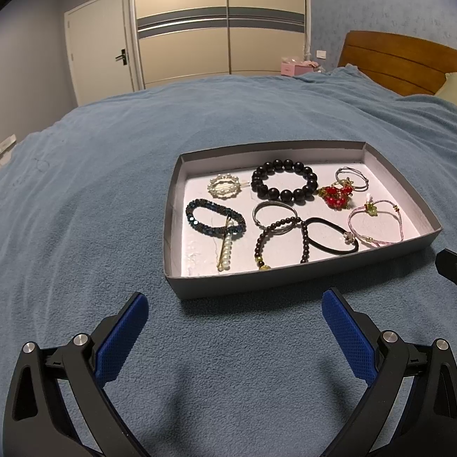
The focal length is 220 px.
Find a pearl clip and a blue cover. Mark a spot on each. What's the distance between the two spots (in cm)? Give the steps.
Pearl clip: at (224, 187), depth ≈ 26.4 cm
Blue cover: at (59, 211), depth ≈ 24.4 cm
Offset across the image ≈ 24.9 cm
Depth offset = 26.4 - 24.4 = 2.0 cm
Total distance = √(offset across the image² + depth offset²) = √(24.9² + 2.0²) = 25.0 cm
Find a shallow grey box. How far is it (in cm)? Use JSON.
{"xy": [229, 287], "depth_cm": 15.9}
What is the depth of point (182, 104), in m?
0.602
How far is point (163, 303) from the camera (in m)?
0.170
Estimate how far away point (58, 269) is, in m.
0.180
